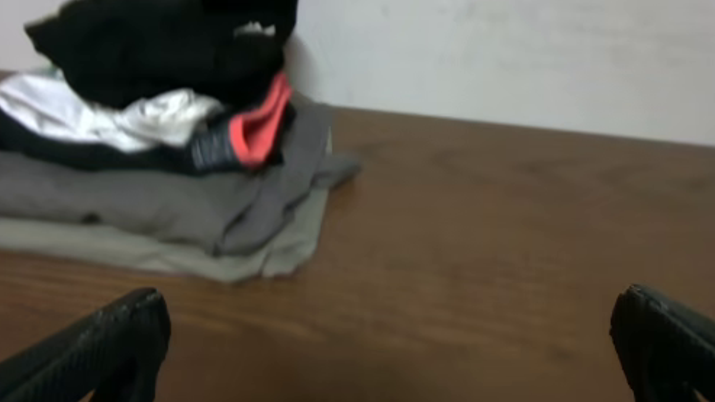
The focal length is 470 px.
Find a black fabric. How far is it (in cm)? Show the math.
Position in the image: (137, 44)
Opposite edges: (64, 75), (295, 17)
Size in pixels = √((295 − 64)² + (75 − 17)²) = 238 px
True size ≈ 19.8 cm
Distance from the camera = focal length × true size ÷ size in pixels = 470 × 19.8 ÷ 238 = 39.1 cm
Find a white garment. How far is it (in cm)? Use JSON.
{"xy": [160, 121], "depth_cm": 38.6}
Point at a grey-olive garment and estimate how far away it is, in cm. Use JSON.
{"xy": [224, 211], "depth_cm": 35.0}
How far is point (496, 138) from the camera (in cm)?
60.6
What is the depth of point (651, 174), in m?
0.572
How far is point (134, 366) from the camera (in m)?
0.083
